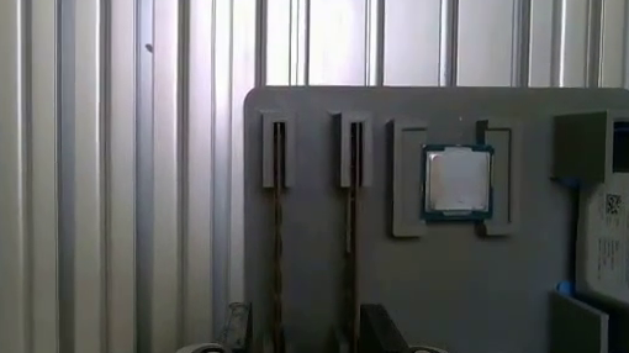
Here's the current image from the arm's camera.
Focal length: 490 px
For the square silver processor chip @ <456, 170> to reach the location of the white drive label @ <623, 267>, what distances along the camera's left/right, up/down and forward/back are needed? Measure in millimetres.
69 right, 43 down and 19 back
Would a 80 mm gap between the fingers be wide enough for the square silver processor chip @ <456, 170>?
yes
